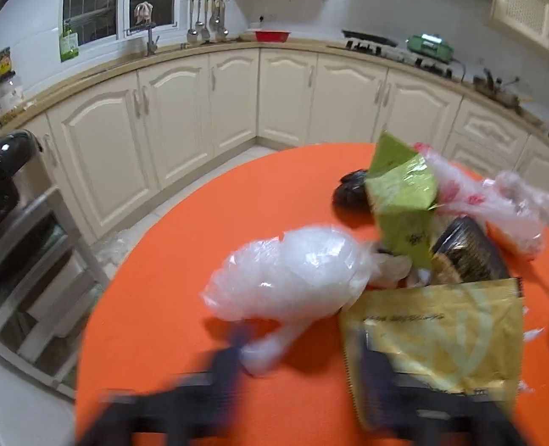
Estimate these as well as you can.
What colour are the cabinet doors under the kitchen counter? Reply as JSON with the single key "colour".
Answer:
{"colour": "cream"}
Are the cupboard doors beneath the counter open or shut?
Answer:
Shut
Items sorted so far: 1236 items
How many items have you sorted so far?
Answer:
1236 items
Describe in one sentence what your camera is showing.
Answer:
A round table in a kitchen holds several plastic bags and food-style packets, with cream cabinets and a countertop curving around behind it.
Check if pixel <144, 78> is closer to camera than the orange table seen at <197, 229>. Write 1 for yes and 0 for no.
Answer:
0
